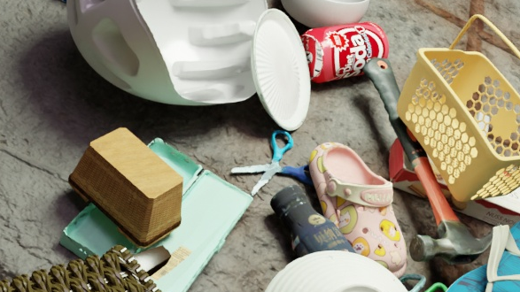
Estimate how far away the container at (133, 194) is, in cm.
80.6
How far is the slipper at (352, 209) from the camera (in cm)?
95.3
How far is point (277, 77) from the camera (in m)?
1.031
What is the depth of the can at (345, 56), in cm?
115.4
